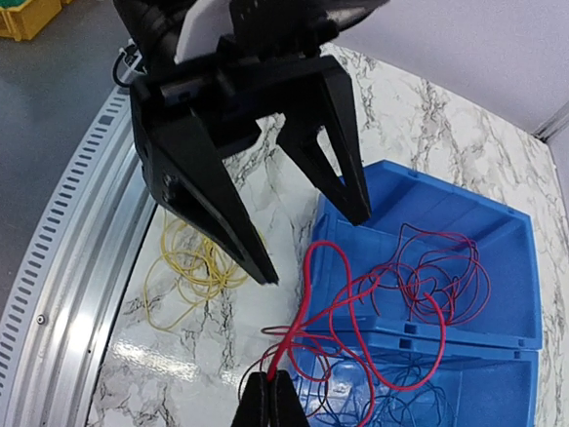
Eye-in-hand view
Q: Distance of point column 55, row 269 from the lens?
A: Seen from the camera, point column 55, row 269 lies at a depth of 29.4 centimeters.
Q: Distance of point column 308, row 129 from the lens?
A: Seen from the camera, point column 308, row 129 lies at a depth of 18.1 centimeters.
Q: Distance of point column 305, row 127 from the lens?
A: Seen from the camera, point column 305, row 127 lies at a depth of 18.2 centimeters.
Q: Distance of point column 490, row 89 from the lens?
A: Seen from the camera, point column 490, row 89 lies at a depth of 60.9 centimeters.
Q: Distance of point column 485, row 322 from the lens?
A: Seen from the camera, point column 485, row 322 lies at a depth of 33.0 centimeters.
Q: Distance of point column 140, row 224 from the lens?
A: Seen from the camera, point column 140, row 224 lies at a depth of 33.8 centimeters.
